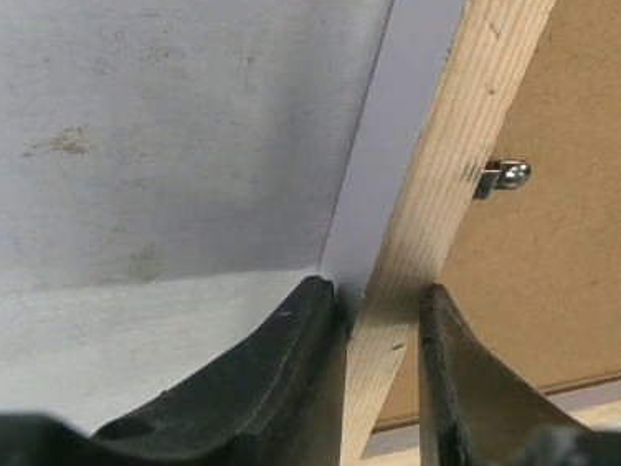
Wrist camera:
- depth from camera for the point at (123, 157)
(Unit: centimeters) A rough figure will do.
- 12 cm.
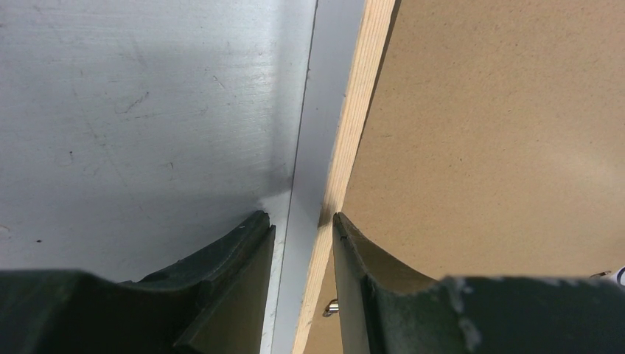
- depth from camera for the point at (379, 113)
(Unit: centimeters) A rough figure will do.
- 15 cm.
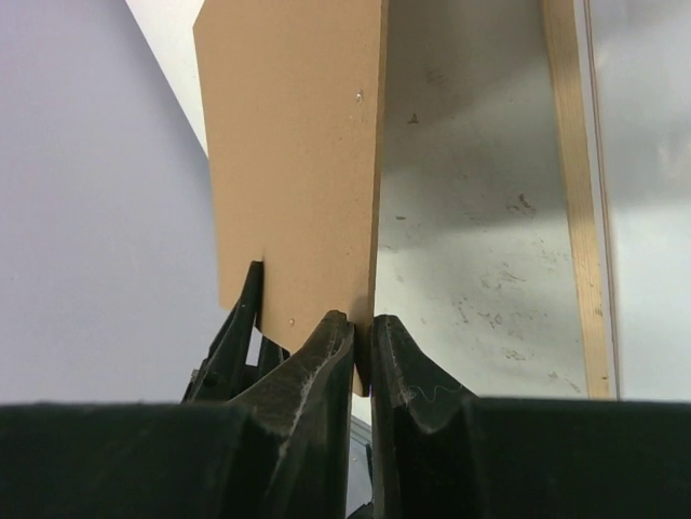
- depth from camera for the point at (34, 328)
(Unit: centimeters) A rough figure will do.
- 63 cm.
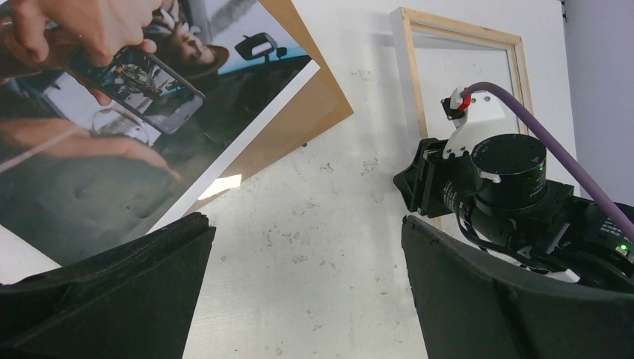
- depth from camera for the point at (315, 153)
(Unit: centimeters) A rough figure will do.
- 47 cm.
